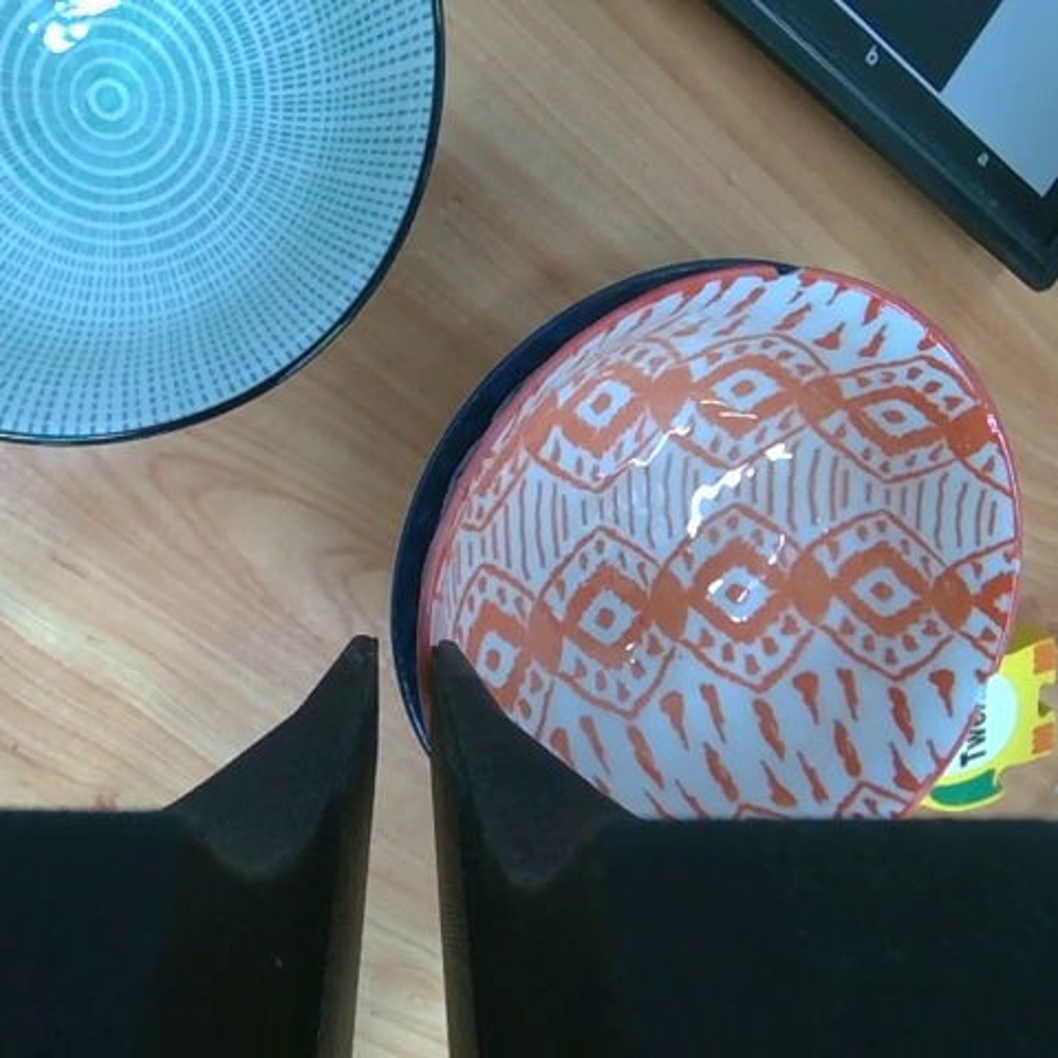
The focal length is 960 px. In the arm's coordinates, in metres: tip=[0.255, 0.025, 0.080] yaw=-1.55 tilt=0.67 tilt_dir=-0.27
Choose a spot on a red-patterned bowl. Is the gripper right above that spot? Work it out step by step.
Red-patterned bowl: pixel (728, 545)
Going straight down, the gripper lands at: (336, 547)
Offset right in the picture ≈ 0.077 m
Offset up in the picture ≈ 0.005 m
Picture right, in the arm's axes = (cos(yaw), sin(yaw)) = (cos(-1.55), sin(-1.55)) = (0.021, -1.000)
Picture up, in the arm's axes = (-sin(yaw), cos(yaw)) = (1.000, 0.021)
Move = offset right · picture right + offset up · picture up = 0.077 · (0.021, -1.000) + 0.005 · (1.000, 0.021) = (0.007, -0.077) m
Target = tip + move = (0.255, 0.025) + (0.007, -0.077) = (0.262, -0.052) m
Distance to move = √(0.007² + (-0.077)²) = 0.077 m
Lined up (within 0.02 m)? 0.077 ≥ 0.02, so no
